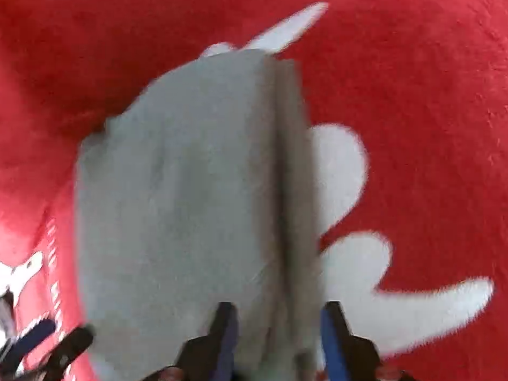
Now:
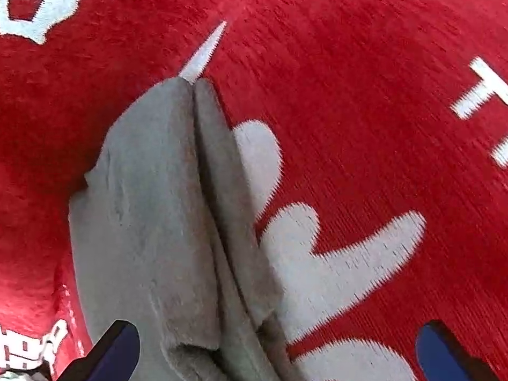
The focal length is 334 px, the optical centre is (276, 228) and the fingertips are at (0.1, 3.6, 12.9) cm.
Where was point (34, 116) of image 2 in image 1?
[70, 45]
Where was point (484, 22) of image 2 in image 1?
out of view
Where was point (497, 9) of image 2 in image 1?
out of view
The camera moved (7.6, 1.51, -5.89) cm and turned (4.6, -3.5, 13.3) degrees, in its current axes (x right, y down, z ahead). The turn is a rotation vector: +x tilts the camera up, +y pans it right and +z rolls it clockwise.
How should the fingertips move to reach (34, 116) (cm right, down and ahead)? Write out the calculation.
In image 1: (70, 45)
Lens distortion: too large to triangulate
Depth ≈ 22.3 cm
Right of the camera ≈ -21.2 cm
Down from the camera ≈ -9.9 cm
From the fingertips = (right, down, depth) − fingertips = (-21.2, -9.9, 22.3) − (0.1, 3.6, 12.9) = (-21.3, -13.5, 9.4) cm
If I closed now, would that point be between the fingertips? no
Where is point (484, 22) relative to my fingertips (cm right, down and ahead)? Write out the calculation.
In image 1: out of view, so can't triangulate
Depth ≈ 11.7 cm
Right of the camera ≈ 10.3 cm
Down from the camera ≈ -10.2 cm
From the fingertips = (right, down, depth) − fingertips = (10.3, -10.2, 11.7) − (0.1, 3.6, 12.9) = (10.2, -13.8, -1.2) cm
If I closed now, would that point be between the fingertips? no
